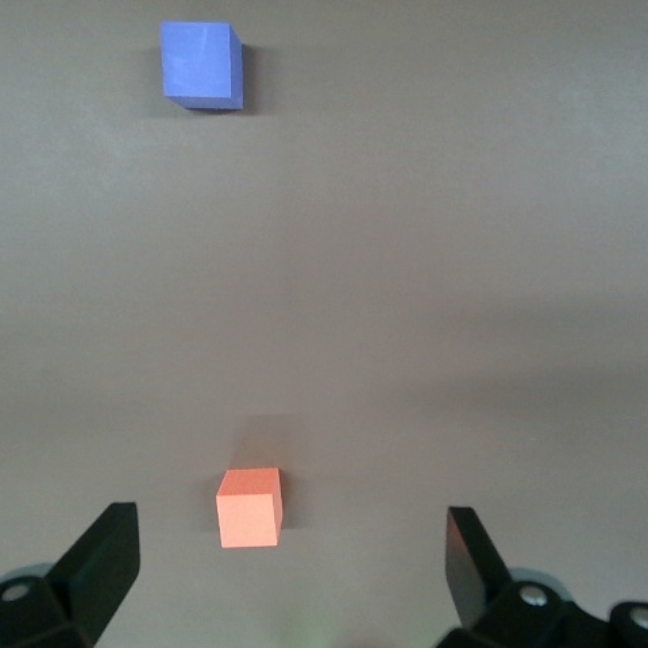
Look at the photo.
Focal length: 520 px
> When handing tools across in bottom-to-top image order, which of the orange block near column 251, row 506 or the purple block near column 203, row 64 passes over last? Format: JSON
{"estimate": "the purple block"}
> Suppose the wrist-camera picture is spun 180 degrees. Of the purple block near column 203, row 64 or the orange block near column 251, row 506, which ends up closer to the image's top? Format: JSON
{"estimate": "the orange block"}
